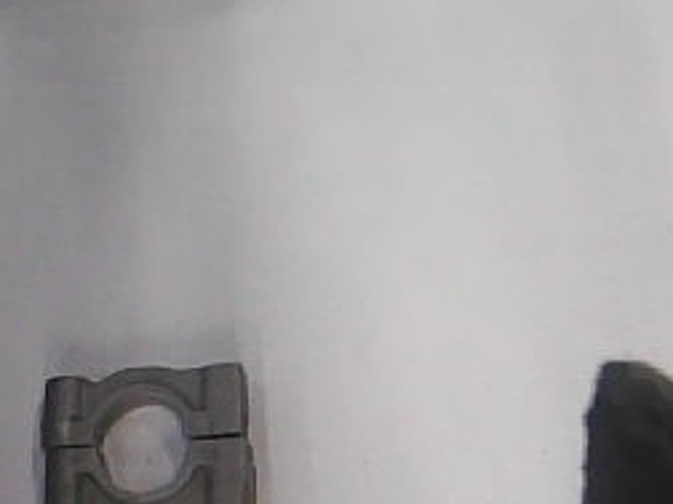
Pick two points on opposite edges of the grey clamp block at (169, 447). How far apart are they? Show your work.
Actual size ≈ 5.1 cm
Endpoints: (46, 454), (249, 443)
Apparent size = √((249 - 46)² + (454 - 443)²) = 203 px
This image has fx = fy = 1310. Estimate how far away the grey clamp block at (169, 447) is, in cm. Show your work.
Distance from the camera = focal length · actual size / apparent size = 1310 · 5.1 / 203 = 32.9 cm
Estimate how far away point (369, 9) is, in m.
0.390
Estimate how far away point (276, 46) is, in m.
0.388
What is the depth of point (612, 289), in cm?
34.3
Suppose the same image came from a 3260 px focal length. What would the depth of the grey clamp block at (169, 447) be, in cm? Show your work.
Distance from the camera = focal length · actual size / apparent size = 3260 · 5.1 / 203 = 81.9 cm
